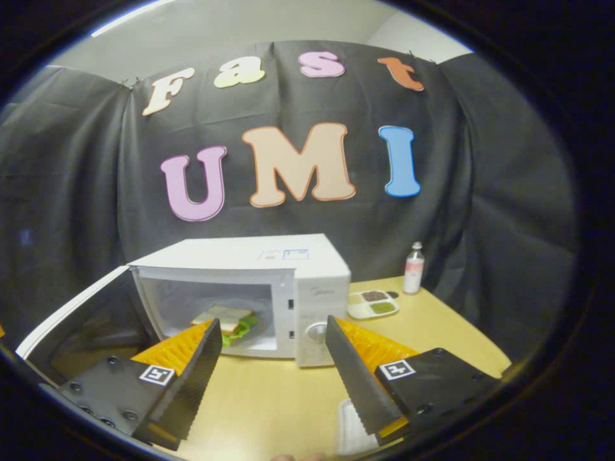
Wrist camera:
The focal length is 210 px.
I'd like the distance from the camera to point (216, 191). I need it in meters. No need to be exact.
0.68 m or so.
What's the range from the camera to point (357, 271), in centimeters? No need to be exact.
Roughly 76 cm from the viewpoint.
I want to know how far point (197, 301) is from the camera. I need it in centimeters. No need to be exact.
49 cm.
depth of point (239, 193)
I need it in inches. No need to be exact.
Around 27 in.
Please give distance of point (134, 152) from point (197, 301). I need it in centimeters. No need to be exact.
About 83 cm.
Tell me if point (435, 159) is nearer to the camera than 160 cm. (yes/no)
yes
